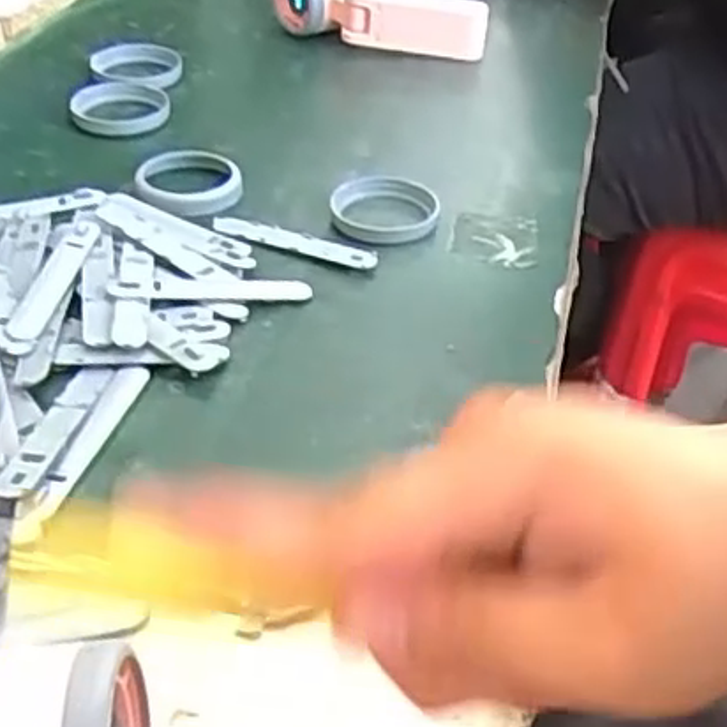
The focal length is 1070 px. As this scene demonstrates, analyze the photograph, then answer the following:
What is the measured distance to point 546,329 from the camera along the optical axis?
51.0 cm

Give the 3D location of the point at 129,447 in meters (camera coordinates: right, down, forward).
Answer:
(-0.093, 0.033, 0.440)

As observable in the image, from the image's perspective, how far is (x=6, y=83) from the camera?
0.710 meters

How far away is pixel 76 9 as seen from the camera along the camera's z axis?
0.824 m

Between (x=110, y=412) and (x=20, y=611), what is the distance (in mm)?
108

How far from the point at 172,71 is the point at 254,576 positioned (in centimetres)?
57.5

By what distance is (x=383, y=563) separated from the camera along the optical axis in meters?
0.236

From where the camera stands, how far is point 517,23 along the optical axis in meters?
0.806

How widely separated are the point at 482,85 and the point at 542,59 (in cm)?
6.4

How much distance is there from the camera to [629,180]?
3.211 feet

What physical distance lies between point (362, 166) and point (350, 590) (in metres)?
0.438

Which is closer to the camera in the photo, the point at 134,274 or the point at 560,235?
the point at 134,274

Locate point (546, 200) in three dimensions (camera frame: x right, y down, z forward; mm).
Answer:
(107, -96, 618)

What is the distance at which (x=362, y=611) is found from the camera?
0.239 m

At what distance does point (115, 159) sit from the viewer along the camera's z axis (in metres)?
0.655

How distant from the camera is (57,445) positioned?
435 mm

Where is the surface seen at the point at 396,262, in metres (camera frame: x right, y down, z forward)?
(0.017, -0.053, 0.556)

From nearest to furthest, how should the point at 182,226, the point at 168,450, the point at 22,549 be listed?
the point at 22,549
the point at 168,450
the point at 182,226

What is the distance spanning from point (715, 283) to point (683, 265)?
0.126 feet

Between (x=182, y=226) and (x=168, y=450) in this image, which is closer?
(x=168, y=450)

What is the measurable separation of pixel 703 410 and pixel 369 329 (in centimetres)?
143.7

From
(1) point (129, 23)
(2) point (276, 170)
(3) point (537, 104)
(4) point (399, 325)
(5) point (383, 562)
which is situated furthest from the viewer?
(1) point (129, 23)

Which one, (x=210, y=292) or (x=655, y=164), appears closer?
(x=210, y=292)
